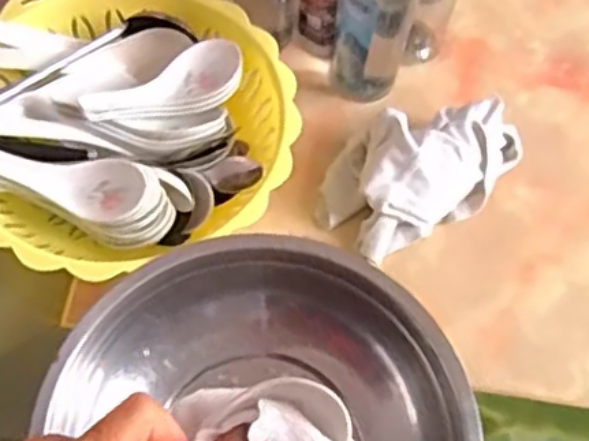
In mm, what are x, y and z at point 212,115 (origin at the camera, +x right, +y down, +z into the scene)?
(-61, -79, 601)

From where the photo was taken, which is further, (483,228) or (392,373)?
(483,228)

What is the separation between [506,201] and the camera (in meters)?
0.629

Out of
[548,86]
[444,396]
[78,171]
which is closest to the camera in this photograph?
[444,396]

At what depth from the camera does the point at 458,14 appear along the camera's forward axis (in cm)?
71.3

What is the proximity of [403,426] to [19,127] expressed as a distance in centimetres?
34.2

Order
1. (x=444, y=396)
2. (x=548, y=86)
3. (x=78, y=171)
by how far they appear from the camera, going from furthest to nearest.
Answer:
1. (x=548, y=86)
2. (x=78, y=171)
3. (x=444, y=396)

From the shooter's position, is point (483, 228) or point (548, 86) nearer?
point (483, 228)

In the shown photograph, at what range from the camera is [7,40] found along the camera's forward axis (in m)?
0.594

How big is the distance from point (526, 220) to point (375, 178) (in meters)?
0.132

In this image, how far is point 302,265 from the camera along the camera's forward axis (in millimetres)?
531

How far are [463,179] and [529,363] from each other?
14.2 cm

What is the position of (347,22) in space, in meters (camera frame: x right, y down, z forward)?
(0.039, -0.145, 0.589)

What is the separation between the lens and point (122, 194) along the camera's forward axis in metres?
0.553

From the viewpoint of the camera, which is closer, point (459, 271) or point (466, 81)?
point (459, 271)

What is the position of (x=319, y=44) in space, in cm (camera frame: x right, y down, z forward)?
(2.1, -15.0, 68.6)

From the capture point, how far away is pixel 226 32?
62.2 centimetres

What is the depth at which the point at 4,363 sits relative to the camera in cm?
57.0

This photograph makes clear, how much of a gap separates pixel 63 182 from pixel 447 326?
29.1 centimetres

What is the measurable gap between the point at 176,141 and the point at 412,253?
194 millimetres

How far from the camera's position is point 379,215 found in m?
0.593

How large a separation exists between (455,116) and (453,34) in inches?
5.47

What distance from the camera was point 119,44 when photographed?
61.4 cm
